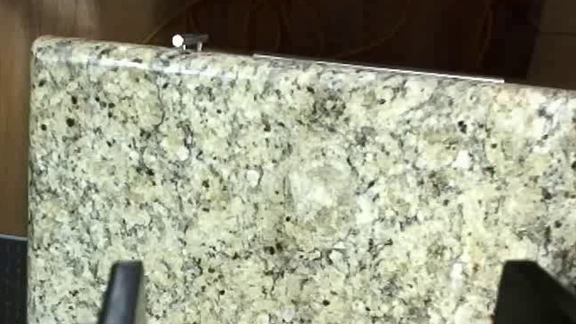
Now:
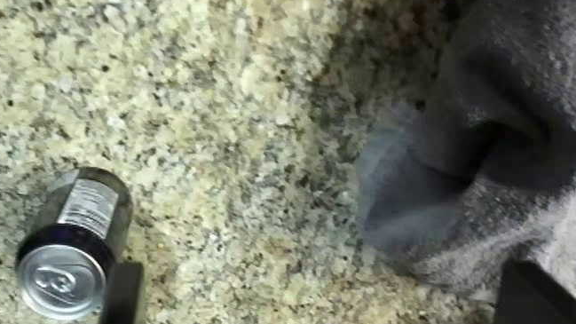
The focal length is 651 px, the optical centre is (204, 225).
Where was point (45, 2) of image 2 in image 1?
[277, 246]
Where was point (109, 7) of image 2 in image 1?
[334, 252]
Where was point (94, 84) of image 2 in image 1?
[314, 316]
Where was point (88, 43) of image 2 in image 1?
[312, 281]
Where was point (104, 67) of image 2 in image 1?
[325, 302]
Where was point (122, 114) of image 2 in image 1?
out of view
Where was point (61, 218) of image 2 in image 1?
out of view
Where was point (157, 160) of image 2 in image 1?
out of view
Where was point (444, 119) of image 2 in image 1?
out of view
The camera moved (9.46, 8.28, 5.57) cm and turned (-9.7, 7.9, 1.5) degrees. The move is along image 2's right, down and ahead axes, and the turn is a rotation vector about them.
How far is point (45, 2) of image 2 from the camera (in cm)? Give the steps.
Match in image 1: (277, 246)
Lens distortion: small
With the camera's turn undone = (277, 246) rotated by (9.7, -7.9, -1.5) degrees = (186, 135)
Disparity in x = 186 - 45 = 141 px
Pixels from centre = 186 - 204 = -18 px
Depth = (focal length * move right - pixels from centre * move ahead) / disparity = (651 * 9.46 - (-18) * 5.57) / 141 = (6158.46 - (-100.26)) / 141 = 6258.72 / 141 = 44.4 cm
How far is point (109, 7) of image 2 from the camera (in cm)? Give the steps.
Match in image 1: (334, 252)
Lens distortion: small
With the camera's turn undone = (334, 252) rotated by (9.7, -7.9, -1.5) degrees = (242, 139)
Disparity in x = 242 - 109 = 133 px
Pixels from centre = 242 - 204 = 38 px
Depth = (focal length * move right - pixels from centre * move ahead) / disparity = (651 * 9.46 - 38 * 5.57) / 133 = (6158.46 - 211.66) / 133 = 5946.8 / 133 = 44.7 cm
